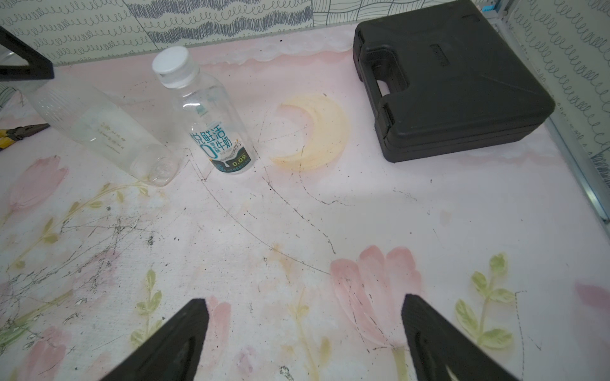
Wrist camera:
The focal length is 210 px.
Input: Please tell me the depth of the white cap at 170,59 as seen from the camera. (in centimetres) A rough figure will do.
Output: 21 cm
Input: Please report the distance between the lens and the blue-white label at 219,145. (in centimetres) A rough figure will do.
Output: 27 cm
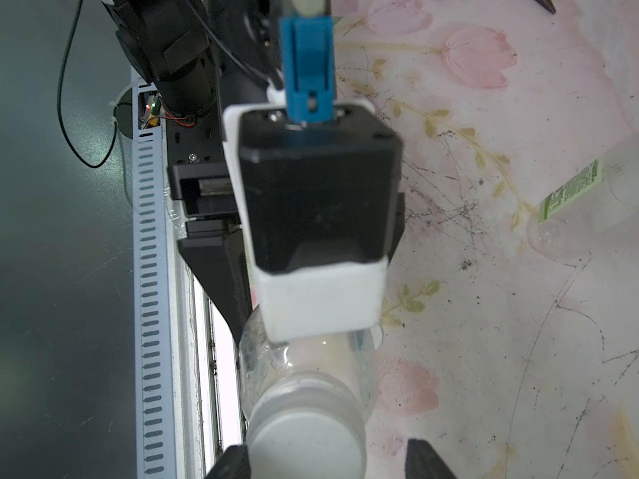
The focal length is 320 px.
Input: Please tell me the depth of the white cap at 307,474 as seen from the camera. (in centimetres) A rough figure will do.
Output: 10 cm
